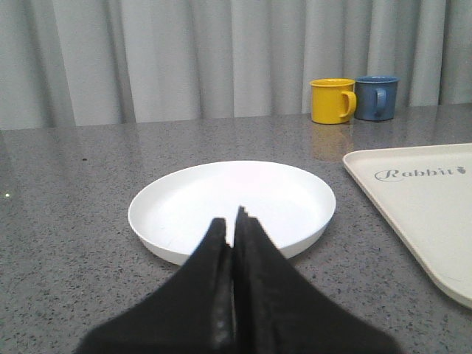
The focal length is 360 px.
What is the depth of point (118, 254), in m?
0.29
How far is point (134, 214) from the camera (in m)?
0.32
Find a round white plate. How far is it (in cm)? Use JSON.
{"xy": [232, 203], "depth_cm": 36.6}
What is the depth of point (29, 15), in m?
0.66
